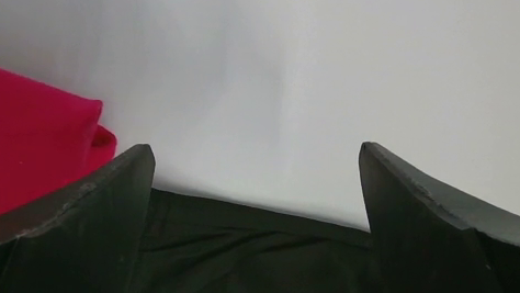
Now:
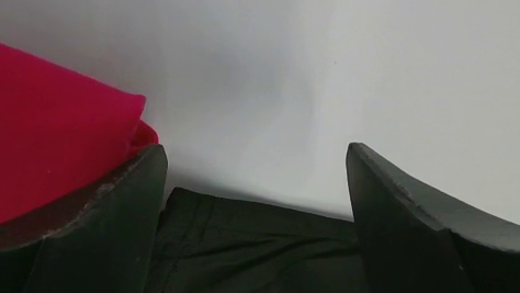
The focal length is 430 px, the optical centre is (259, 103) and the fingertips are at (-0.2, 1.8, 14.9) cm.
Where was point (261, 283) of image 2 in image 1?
[220, 275]
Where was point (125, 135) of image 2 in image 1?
[84, 137]
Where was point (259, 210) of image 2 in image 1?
[214, 205]
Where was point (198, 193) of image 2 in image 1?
[157, 189]
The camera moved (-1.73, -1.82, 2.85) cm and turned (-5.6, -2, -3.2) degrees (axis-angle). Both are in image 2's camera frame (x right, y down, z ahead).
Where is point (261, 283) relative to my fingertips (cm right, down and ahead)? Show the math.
Match in image 1: (220, 275)
Lens distortion: small
Without the rotation = (220, 275) rotated by (5.6, 2, 3.2) degrees = (228, 226)
Parallax in y = 226 − 283 = -57 px
Pixels from centre = 226 − 103 = 123 px
Depth = (focal length × move down − pixels from centre × move ahead) / parallax = (430 × (-1.82) − 123 × 2.85) / (-57) = (-782.6 − 350.55) / (-57) = -1133.15 / (-57) = 19.9 cm
Right of the camera = (x − centre x) × depth / focal length = (261 − 259) × 19.9 / 430 = 0.1 cm
Down from the camera = (y − centre y) × depth / focal length = (283 − 103) × 19.9 / 430 = 8.3 cm
From the fingertips = (right, down, depth) − fingertips = (0.1, 8.3, 19.9) − (-0.2, 1.8, 14.9) = (0.3, 6.5, 5.0) cm
Would the fingertips close on that exact spot? no
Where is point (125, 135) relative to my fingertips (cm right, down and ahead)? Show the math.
Match in image 1: (84, 137)
Lens distortion: small
Without the rotation = (84, 137) rotated by (5.6, 2, 3.2) degrees = (101, 85)
Parallax in y = 85 − 135 = -50 px
Pixels from centre = 85 − 103 = -18 px
Depth = (focal length × move down − pixels from centre × move ahead) / parallax = (430 × (-1.82) − (-18) × 2.85) / (-50) = (-782.6 − (-51.3)) / (-50) = -731.3 / (-50) = 14.6 cm
Right of the camera = (x − centre x) × depth / focal length = (125 − 259) × 14.6 / 430 = -4.5 cm
Down from the camera = (y − centre y) × depth / focal length = (135 − 103) × 14.6 / 430 = 1.1 cm
From the fingertips = (right, down, depth) − fingertips = (-4.5, 1.1, 14.6) − (-0.2, 1.8, 14.9) = (-4.3, -0.7, -0.3) cm
Would the fingertips close on that exact spot? maybe
